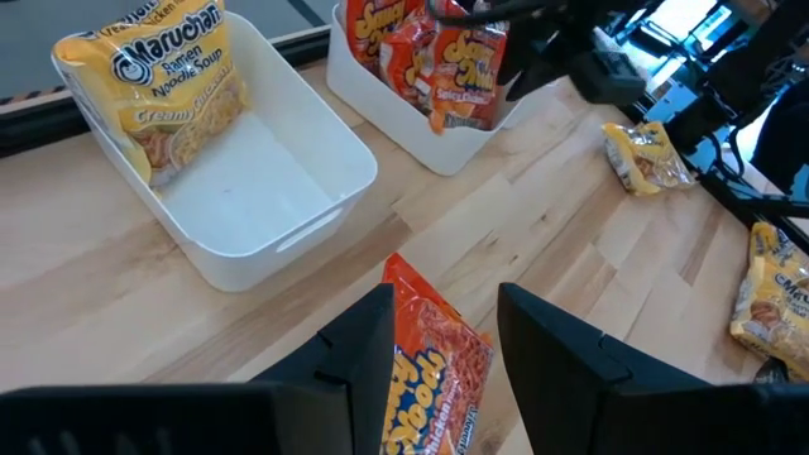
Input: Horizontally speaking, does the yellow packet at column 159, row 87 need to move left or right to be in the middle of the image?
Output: right
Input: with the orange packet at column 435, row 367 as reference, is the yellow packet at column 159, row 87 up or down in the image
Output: up
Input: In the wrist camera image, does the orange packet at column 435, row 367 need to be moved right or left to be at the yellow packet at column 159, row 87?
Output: left
